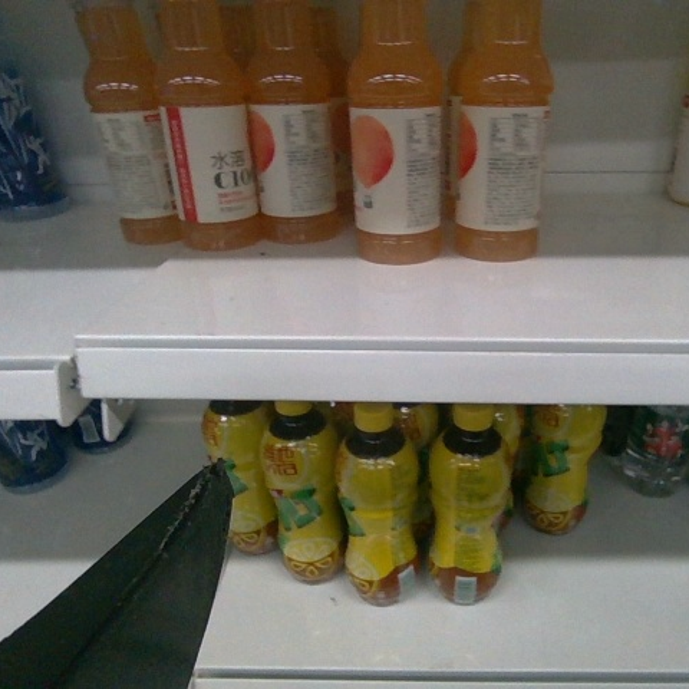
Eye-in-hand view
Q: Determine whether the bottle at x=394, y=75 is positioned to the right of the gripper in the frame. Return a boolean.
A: false
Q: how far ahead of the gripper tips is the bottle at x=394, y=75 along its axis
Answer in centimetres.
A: 32.5 cm
